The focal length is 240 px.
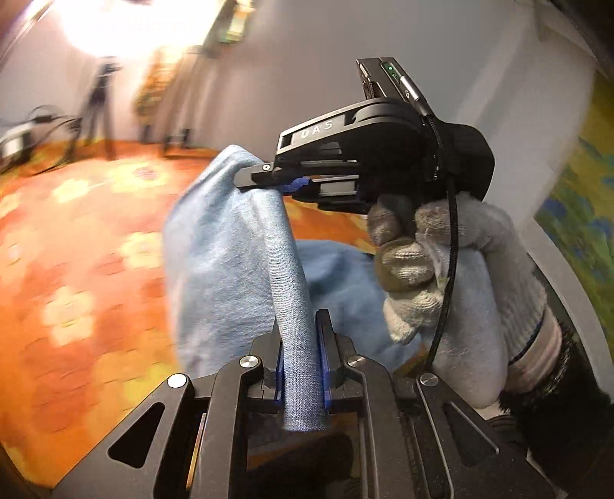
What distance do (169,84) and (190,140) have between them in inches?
7.23

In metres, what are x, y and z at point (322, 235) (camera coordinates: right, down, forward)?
(0.046, -0.043, 0.553)

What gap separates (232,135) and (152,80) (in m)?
0.298

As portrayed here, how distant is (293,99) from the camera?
55.6cm

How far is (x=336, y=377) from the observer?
0.073m

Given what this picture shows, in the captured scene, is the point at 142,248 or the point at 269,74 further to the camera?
the point at 269,74

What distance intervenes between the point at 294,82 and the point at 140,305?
2.047 ft

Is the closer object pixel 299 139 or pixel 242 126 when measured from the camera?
pixel 299 139

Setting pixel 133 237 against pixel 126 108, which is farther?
pixel 126 108

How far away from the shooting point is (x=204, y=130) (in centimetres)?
55.2

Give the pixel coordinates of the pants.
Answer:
[226, 268]

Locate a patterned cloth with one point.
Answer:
(579,215)

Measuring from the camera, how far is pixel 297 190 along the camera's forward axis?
5.85 inches

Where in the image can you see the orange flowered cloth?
(77, 268)

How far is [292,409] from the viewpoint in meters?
0.070

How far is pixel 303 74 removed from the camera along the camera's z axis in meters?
0.501

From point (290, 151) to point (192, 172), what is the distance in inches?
17.04

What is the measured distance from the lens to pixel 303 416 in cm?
6.8

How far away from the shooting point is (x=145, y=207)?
0.320m

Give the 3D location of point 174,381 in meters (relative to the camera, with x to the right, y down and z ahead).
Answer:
(-0.045, 0.045, 0.064)
